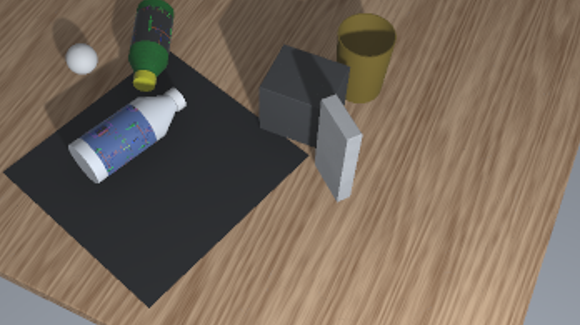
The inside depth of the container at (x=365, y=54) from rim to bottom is 9.7 centimeters.
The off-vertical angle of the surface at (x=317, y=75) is 90 degrees.
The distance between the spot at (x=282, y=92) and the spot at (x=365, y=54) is 17.8 centimeters.
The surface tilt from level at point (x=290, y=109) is 89 degrees.
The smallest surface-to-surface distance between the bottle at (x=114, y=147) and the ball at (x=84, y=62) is 10.0 centimeters.
